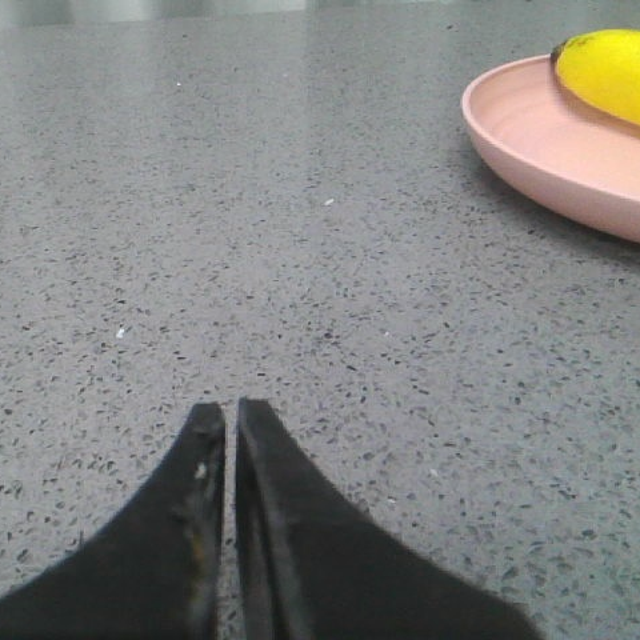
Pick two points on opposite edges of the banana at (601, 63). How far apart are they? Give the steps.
Real size ≈ 3.8 cm
Edges: (601, 31), (601, 110)
Size in pixels = 110 − 31 = 79 px
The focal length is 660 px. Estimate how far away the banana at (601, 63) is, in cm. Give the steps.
Depth = focal length × real size / size in pixels = 660 × 3.8 / 79 = 31.7 cm
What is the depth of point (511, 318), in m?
0.22
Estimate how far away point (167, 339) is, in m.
0.22
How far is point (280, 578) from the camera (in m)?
0.06
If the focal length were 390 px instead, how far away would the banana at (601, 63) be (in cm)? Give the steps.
Depth = focal length × real size / size in pixels = 390 × 3.8 / 79 = 18.8 cm
